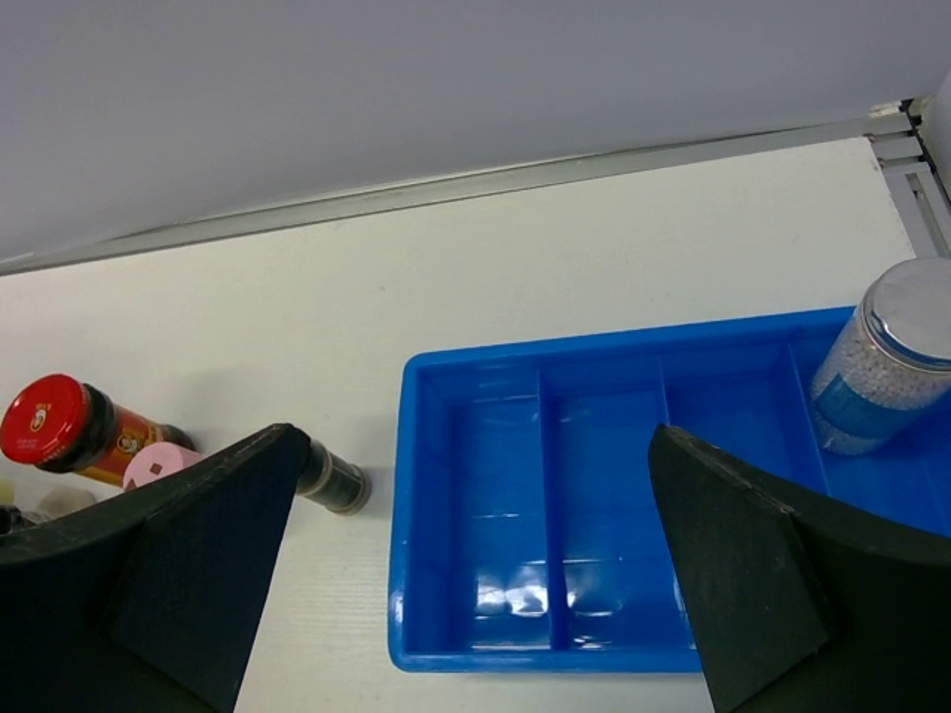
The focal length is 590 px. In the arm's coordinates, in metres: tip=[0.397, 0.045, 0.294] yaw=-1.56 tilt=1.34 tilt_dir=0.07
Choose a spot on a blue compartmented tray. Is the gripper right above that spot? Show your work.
Blue compartmented tray: at (529, 557)
Going straight down, the gripper lands at: (572, 573)
Error right in the picture ≈ -0.029 m
Error up in the picture ≈ 0.011 m
Picture right, in the arm's axes = (cos(yaw), sin(yaw)) = (cos(-1.56), sin(-1.56)) = (0.011, -1.000)
Picture up, in the arm's axes = (-sin(yaw), cos(yaw)) = (1.000, 0.011)
Move = error right * picture right + error up * picture up = -0.029 * (0.011, -1.000) + 0.011 * (1.000, 0.011) = (0.011, 0.029) m
Goal = tip + move = (0.397, 0.045) + (0.011, 0.029) = (0.408, 0.074) m
Length of the move = sqrt(0.011^2 + 0.029^2) = 0.031 m
Lined up (within 0.02 m)? 0.031 >= 0.02, so no
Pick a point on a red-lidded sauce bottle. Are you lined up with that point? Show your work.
Red-lidded sauce bottle: at (61, 427)
Going straight down, the gripper lands at: (572, 573)
Error right in the picture ≈ -0.328 m
Error up in the picture ≈ 0.088 m
Picture right, in the arm's axes = (cos(yaw), sin(yaw)) = (cos(-1.56), sin(-1.56)) = (0.011, -1.000)
Picture up, in the arm's axes = (-sin(yaw), cos(yaw)) = (1.000, 0.011)
Move = error right * picture right + error up * picture up = -0.328 * (0.011, -1.000) + 0.088 * (1.000, 0.011) = (0.084, 0.329) m
Goal = tip + move = (0.397, 0.045) + (0.084, 0.329) = (0.481, 0.374) m
Length of the move = sqrt(0.084^2 + 0.329^2) = 0.340 m
Lined up (within 0.02 m)? 0.340 >= 0.02, so no
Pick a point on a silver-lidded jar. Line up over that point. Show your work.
Silver-lidded jar: at (883, 375)
Going straight down, the gripper lands at: (572, 573)
Error right in the picture ≈ 0.173 m
Error up in the picture ≈ 0.076 m
Picture right, in the arm's axes = (cos(yaw), sin(yaw)) = (cos(-1.56), sin(-1.56)) = (0.011, -1.000)
Picture up, in the arm's axes = (-sin(yaw), cos(yaw)) = (1.000, 0.011)
Move = error right * picture right + error up * picture up = 0.173 * (0.011, -1.000) + 0.076 * (1.000, 0.011) = (0.078, -0.172) m
Goal = tip + move = (0.397, 0.045) + (0.078, -0.172) = (0.475, -0.127) m
Length of the move = sqrt(0.078^2 + (-0.172)^2) = 0.189 m
Lined up before moving (within 0.02 m)? 0.189 >= 0.02, so no
